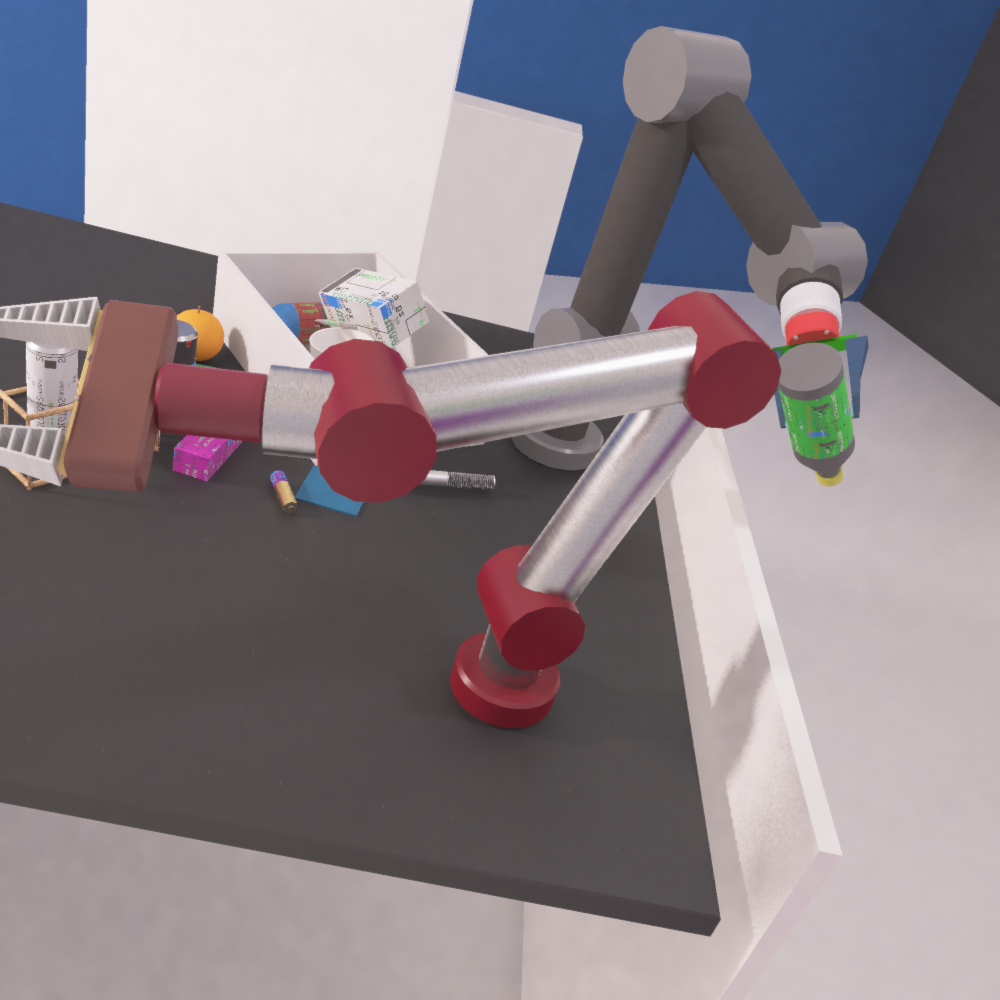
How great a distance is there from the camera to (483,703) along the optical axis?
0.975 meters

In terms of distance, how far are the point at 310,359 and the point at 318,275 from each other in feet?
1.150

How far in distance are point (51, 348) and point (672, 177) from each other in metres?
0.740

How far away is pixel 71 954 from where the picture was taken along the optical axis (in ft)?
5.182

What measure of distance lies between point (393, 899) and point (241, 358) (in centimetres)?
99.7

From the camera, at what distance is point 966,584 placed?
317.6cm

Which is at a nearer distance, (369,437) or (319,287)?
(369,437)

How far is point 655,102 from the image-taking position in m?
1.142

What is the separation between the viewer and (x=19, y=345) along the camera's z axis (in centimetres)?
134.6

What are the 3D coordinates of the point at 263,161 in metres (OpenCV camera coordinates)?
(-0.584, -0.836, 2.483)

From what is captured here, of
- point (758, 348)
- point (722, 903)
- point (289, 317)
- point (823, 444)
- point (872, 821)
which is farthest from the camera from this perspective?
point (872, 821)

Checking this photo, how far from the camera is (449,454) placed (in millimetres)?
1383

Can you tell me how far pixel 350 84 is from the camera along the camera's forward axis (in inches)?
93.51

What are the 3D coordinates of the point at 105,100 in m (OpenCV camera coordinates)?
(-0.949, -0.961, 2.419)

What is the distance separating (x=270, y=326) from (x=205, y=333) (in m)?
0.109

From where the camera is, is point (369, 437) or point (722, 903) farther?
point (722, 903)

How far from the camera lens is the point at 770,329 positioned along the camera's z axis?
463.1 cm
